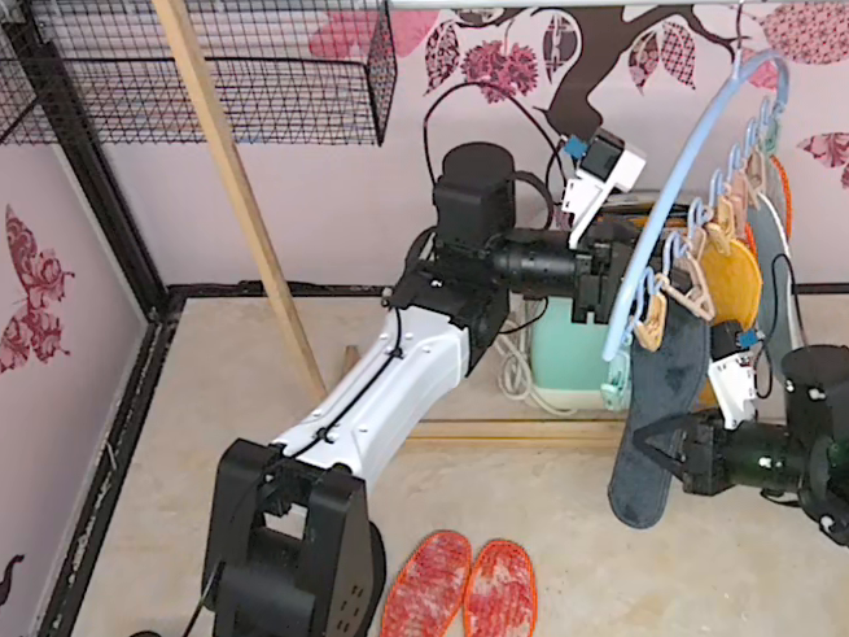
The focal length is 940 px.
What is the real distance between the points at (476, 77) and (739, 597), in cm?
63.3
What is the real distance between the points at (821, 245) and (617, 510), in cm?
44.1
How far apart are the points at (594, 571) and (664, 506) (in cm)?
15.2
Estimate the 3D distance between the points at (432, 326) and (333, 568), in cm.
21.0
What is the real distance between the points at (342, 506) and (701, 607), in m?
0.508
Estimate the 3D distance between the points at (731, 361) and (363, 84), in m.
0.410
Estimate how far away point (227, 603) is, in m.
0.594
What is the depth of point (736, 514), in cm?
102.3
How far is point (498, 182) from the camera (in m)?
0.728
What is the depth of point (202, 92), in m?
0.722
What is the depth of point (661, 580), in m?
0.977
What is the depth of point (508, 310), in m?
0.782
